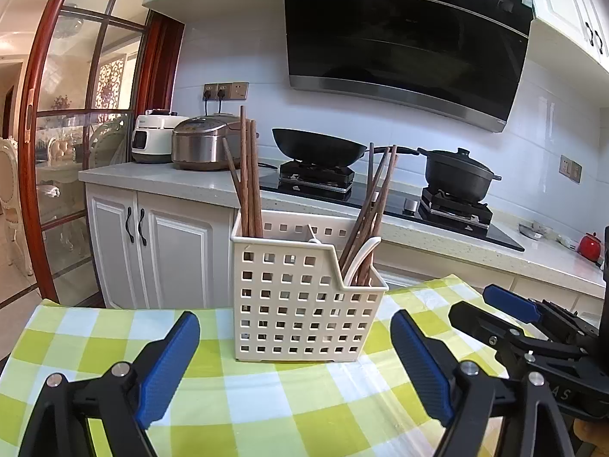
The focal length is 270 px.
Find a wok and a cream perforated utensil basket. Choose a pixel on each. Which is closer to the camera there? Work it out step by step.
Wok: at (309, 147), depth ≈ 72.1 cm
Cream perforated utensil basket: at (295, 309), depth ≈ 24.1 cm
Compare the depths: 24.1 < 72.1
Closer: cream perforated utensil basket
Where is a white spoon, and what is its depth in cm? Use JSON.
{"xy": [374, 241], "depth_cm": 26.5}
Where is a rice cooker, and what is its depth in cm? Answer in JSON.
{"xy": [151, 146], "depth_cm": 96.7}
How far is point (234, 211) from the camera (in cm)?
65.2
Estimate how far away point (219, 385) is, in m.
0.23
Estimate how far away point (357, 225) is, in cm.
29.0
